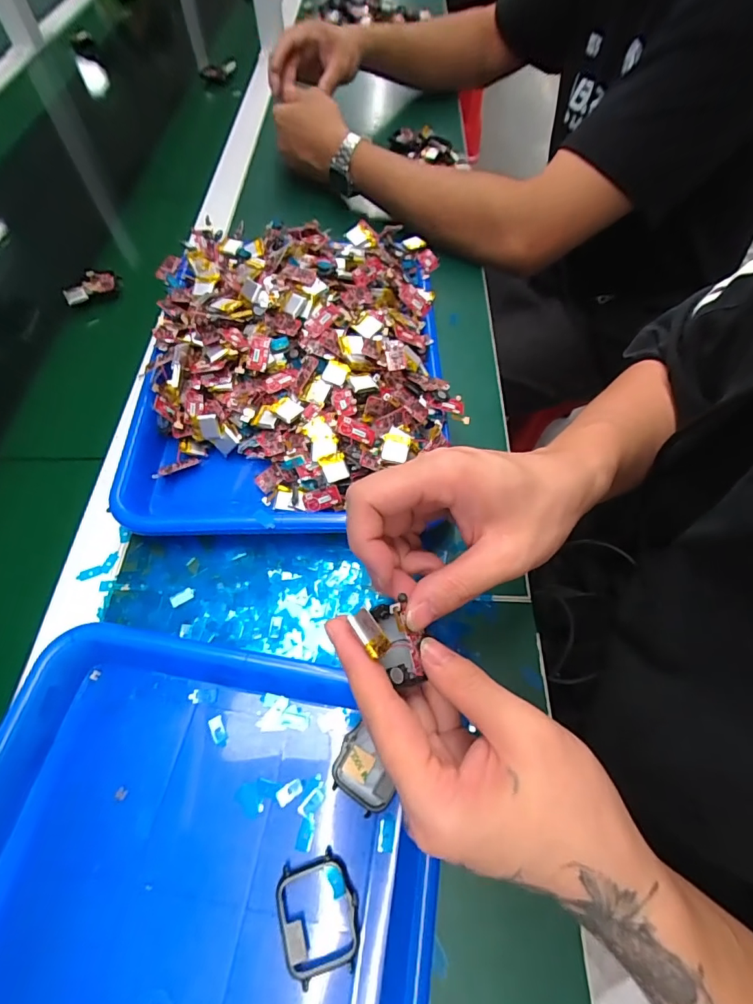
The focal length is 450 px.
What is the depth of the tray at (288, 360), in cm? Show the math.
Endpoints: (137, 407), (463, 407)
True size ~ 28.5 cm
Apparent size = 463 - 137 = 326 px
Distance = focal length * true size / apparent size = 450 * 28.5 / 326 = 39.3 cm
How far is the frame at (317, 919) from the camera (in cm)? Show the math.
Endpoints: (286, 864), (307, 990)
True size ~ 6.6 cm
Apparent size = sqrt((307 - 286)**2 + (990 - 864)**2) = 128 px
Distance = focal length * true size / apparent size = 450 * 6.6 / 128 = 23.2 cm
